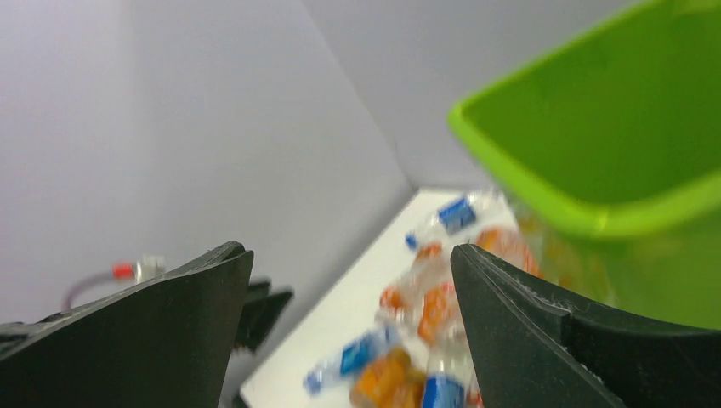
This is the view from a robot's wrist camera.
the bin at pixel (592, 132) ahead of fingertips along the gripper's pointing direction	0.26 m
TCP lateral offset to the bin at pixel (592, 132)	0.28 m to the right
